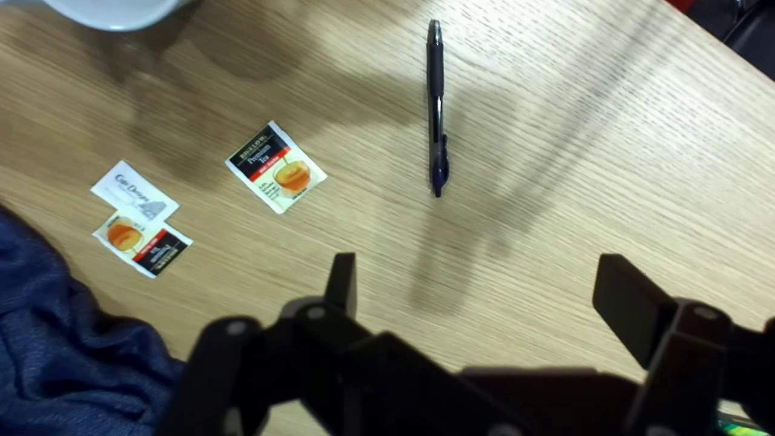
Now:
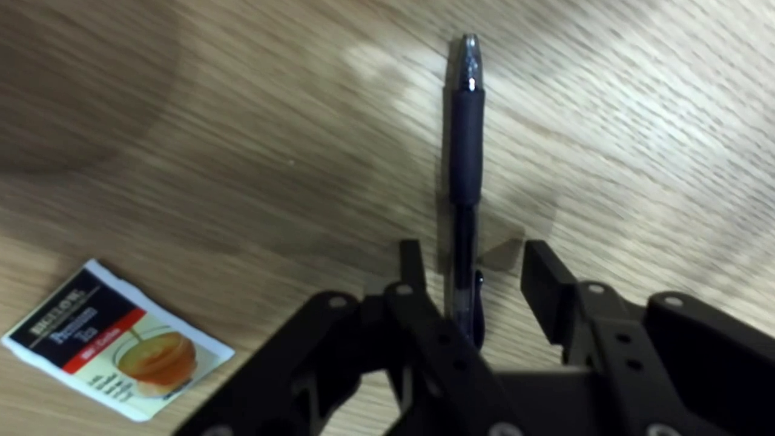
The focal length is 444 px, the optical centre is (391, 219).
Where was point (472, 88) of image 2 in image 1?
[437, 43]
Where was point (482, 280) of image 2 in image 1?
[446, 139]
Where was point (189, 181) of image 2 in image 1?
[317, 84]
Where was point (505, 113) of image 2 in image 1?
[454, 55]
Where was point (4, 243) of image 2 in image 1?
[237, 111]
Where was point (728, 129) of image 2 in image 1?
[559, 65]
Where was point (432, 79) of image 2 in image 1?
[422, 39]
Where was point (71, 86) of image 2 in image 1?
[277, 41]
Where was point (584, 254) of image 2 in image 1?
[497, 129]
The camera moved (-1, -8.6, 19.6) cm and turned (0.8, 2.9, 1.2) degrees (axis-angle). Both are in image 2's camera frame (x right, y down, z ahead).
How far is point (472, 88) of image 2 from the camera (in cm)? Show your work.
Match in image 1: (437, 43)
Lens distortion: small
Corrected for the turn = (437, 43) rotated by (-0.8, -2.9, -1.2) degrees = (411, 50)
Shift in x = 411 - 472 = -61 px
Pixels from centre = 411 - 391 = 20 px
Depth = (focal length × move right - pixels from centre × move ahead) / shift = (444 × (-1) - 20 × 19.6) / (-61) = (-444 - 392) / (-61) = -836 / (-61) = 13.7 cm
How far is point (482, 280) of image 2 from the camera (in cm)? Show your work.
Match in image 1: (446, 139)
Lens distortion: small
Corrected for the turn = (446, 139) rotated by (-0.8, -2.9, -1.2) degrees = (422, 145)
Shift in y = 145 - 280 = -135 px
Pixels from centre = 145 - 219 = -74 px
Depth = (focal length × move down - pixels from centre × move ahead) / shift = (444 × (-8.6) - (-74) × 19.6) / (-135) = (-3818.4 - (-1450.4)) / (-135) = -2368 / (-135) = 17.5 cm
